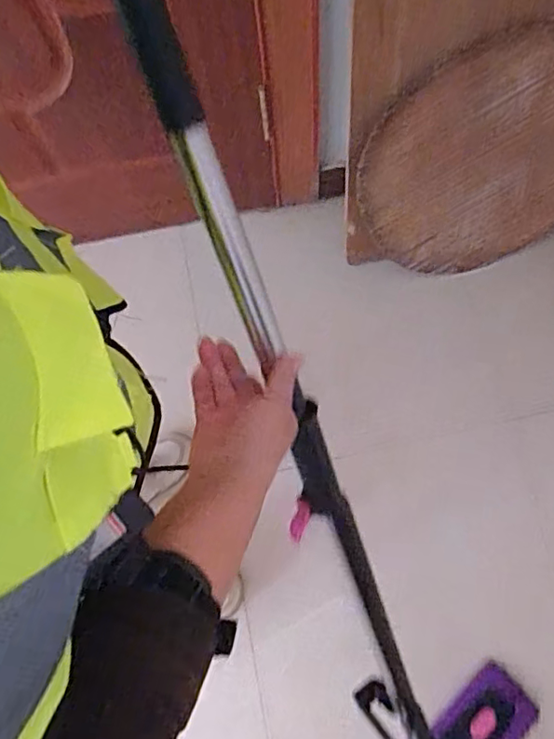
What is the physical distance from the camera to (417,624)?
59.40 inches

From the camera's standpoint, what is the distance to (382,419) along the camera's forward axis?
1.647 m

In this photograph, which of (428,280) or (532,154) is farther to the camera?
(428,280)

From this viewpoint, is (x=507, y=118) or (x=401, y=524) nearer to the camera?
(x=507, y=118)

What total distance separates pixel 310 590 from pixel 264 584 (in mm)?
96

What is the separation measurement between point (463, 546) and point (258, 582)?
0.626 meters

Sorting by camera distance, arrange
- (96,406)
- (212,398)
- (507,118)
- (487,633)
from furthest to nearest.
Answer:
(487,633) > (507,118) > (212,398) > (96,406)

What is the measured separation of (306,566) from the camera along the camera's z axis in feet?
3.901

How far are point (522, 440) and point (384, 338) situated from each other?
1.529 ft

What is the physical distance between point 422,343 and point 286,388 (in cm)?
120.0

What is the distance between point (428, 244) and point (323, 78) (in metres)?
0.403

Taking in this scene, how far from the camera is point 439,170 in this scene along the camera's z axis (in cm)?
109.4

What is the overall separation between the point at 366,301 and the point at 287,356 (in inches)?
47.21

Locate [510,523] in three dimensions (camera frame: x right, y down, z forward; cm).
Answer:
(60.9, 39.9, 144.6)

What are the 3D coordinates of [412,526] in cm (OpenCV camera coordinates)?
(38.5, 44.0, 158.6)

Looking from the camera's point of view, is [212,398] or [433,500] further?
[433,500]

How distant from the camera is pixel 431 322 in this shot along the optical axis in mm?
1549

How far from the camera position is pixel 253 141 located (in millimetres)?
1210

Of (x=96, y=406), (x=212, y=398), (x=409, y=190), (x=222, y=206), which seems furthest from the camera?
(x=409, y=190)

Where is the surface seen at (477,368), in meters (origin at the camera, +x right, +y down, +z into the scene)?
(0.539, -0.004, 1.493)

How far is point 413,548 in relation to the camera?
156.7cm

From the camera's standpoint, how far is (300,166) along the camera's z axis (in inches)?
51.66

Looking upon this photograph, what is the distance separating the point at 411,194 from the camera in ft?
3.708
